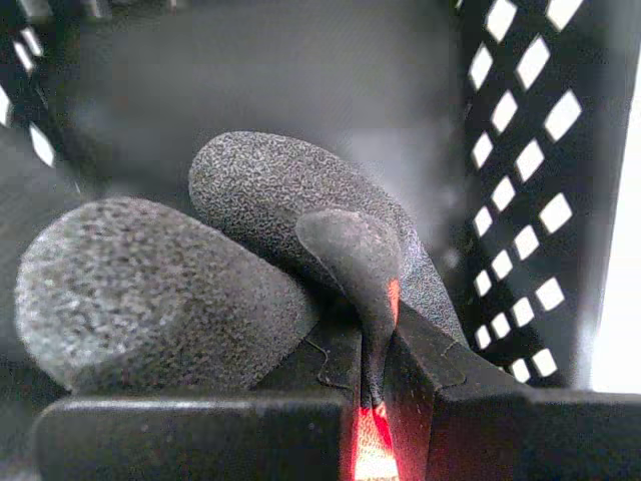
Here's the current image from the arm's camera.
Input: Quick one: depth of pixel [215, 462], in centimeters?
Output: about 3.6 centimeters
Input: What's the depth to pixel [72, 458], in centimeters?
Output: about 3.6 centimeters
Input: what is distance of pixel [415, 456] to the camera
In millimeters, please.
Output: about 68 millimeters
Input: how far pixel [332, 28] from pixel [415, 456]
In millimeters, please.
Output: about 197 millimeters
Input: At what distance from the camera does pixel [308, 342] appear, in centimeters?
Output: about 7.3 centimeters
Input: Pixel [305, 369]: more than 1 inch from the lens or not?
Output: yes
